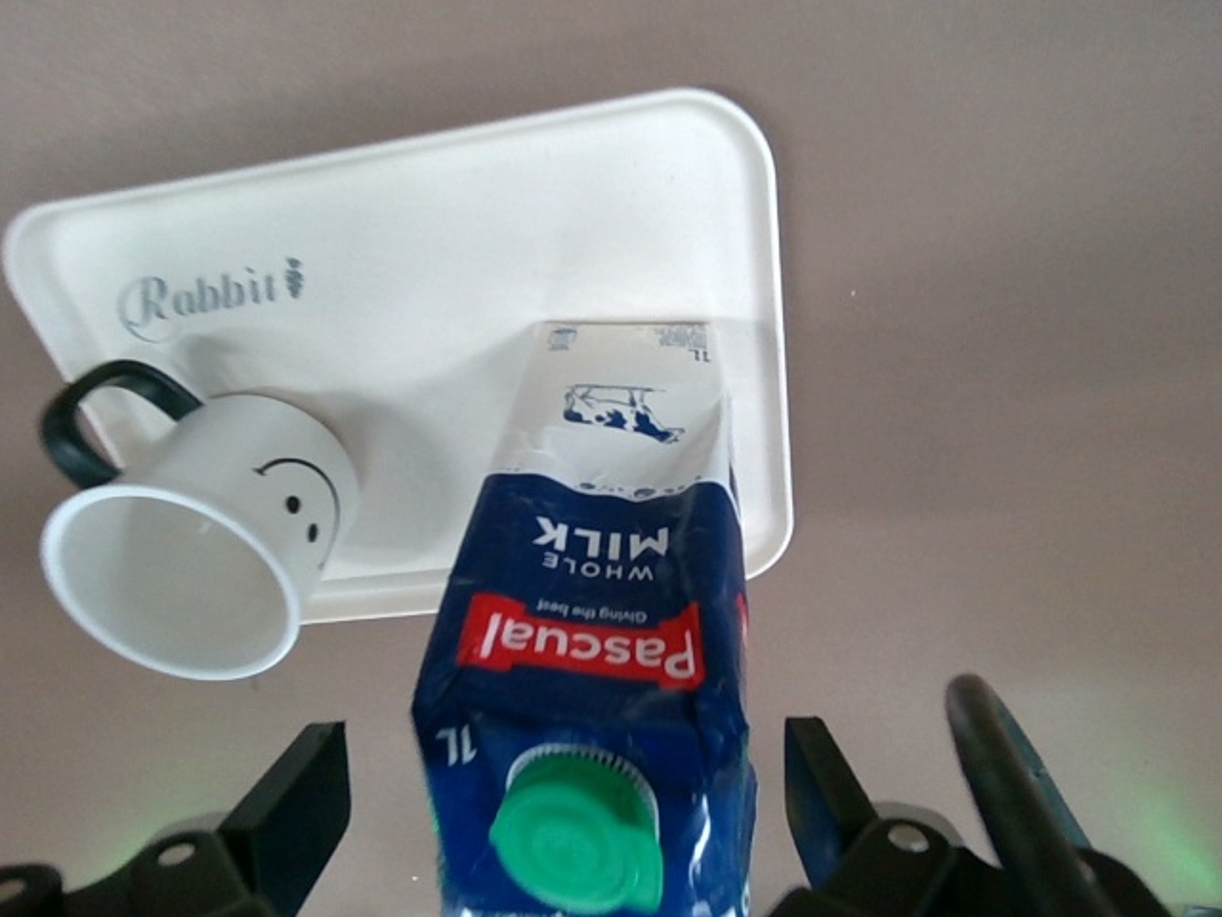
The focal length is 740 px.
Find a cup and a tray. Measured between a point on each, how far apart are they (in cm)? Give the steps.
Cup: pixel (188, 554), depth ~ 31.2 cm
Tray: pixel (371, 285), depth ~ 30.0 cm
Offset in the image plane ~ 13.9 cm
Depth offset = 31.2 - 30.0 = 1.2 cm
Total distance = sqrt(offset in the image plane**2 + depth offset**2) = sqrt(13.9**2 + 1.2**2) = 14.0 cm
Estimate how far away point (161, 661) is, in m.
0.295
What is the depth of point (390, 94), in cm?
26.7
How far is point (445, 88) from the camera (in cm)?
26.5
